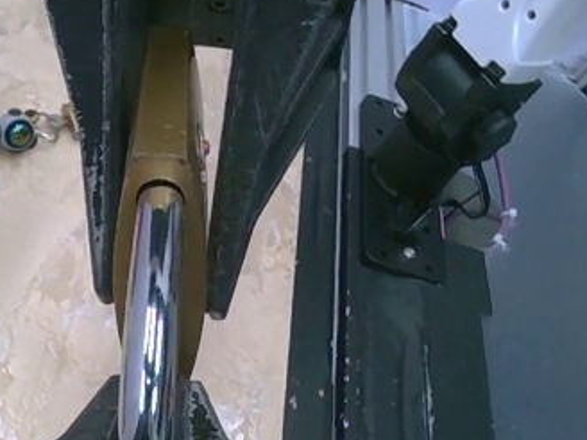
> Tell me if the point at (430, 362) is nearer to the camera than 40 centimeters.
no
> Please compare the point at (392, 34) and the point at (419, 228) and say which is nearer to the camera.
It's the point at (419, 228).
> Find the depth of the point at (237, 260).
Roughly 15.9 centimeters.
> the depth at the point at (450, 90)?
It's about 51.3 centimeters away.
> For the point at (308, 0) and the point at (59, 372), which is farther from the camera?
The point at (59, 372) is further.
